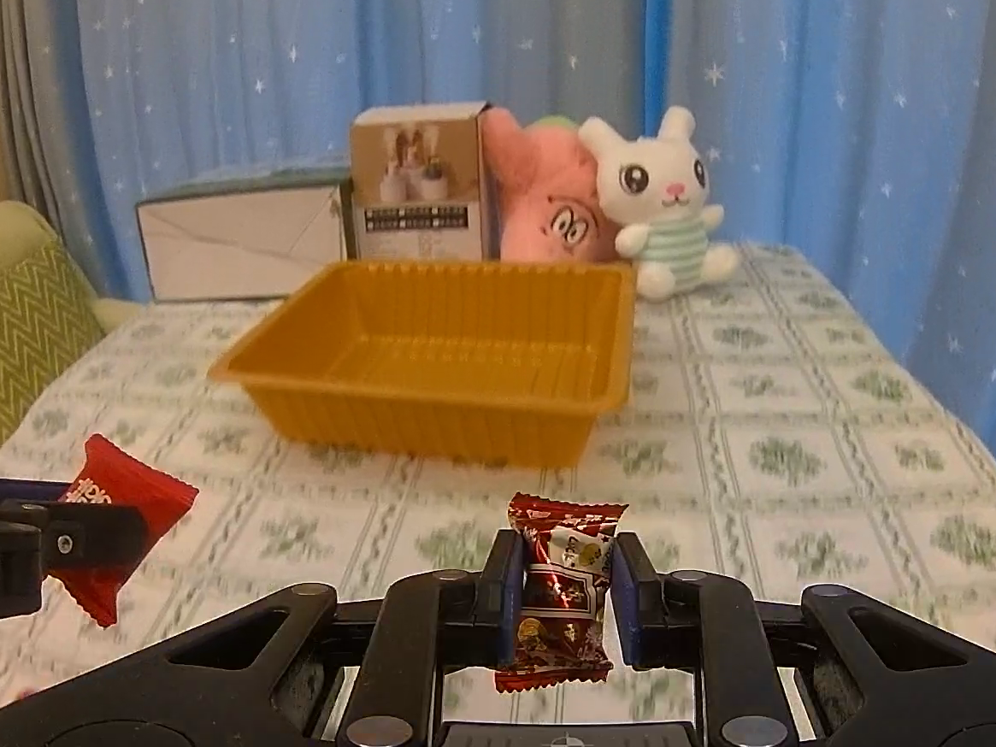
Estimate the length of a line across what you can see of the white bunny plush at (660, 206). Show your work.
Physical size ≈ 16.1 cm
Endpoints: (639, 138), (688, 290)
Size in pixels = √((688 − 639)² + (290 − 138)²) = 160 px
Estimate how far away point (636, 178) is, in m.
0.58
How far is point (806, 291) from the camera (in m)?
0.66
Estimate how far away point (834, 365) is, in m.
0.52
